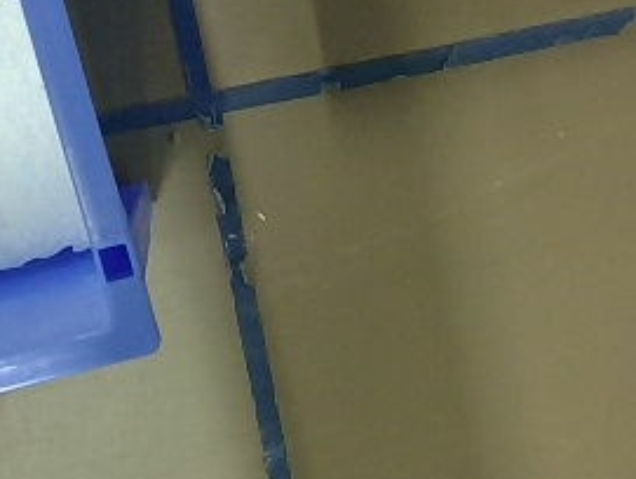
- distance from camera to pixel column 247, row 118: 17.6 inches.
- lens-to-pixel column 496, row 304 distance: 18.8 inches.
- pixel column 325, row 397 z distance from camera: 18.8 inches.
